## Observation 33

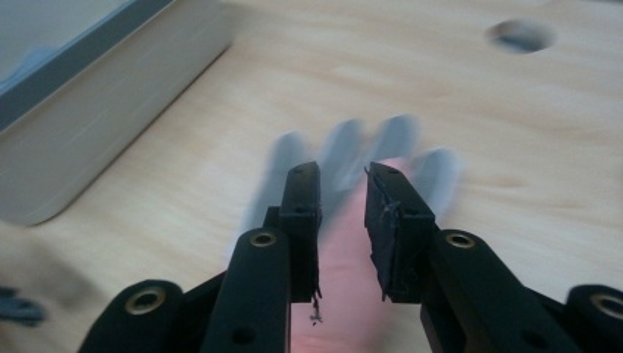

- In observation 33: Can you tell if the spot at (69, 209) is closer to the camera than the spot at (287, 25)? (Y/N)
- Y
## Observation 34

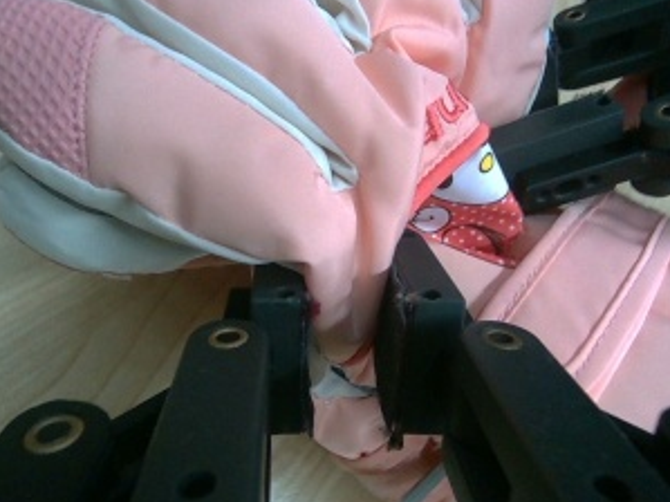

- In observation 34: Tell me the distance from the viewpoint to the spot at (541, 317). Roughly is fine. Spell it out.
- Nine centimetres
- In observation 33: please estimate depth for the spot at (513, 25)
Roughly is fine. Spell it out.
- Thirty centimetres
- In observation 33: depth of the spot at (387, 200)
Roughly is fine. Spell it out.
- Nine centimetres
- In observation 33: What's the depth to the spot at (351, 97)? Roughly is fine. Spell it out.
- Twenty-seven centimetres
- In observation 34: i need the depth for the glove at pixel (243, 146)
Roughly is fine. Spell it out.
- Seven centimetres
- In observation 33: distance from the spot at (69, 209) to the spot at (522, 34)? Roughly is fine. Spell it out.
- Forty-one centimetres
